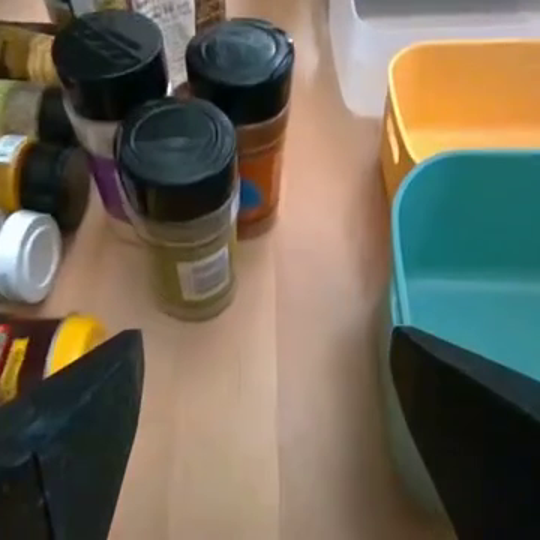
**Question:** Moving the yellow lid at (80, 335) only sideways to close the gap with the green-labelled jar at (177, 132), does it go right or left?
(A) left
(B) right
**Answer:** B

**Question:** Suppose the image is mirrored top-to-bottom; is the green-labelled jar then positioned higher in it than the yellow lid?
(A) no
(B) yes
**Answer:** A

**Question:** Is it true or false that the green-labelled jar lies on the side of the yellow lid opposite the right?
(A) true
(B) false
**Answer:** B

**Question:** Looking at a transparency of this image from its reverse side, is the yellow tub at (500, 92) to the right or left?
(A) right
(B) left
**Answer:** B

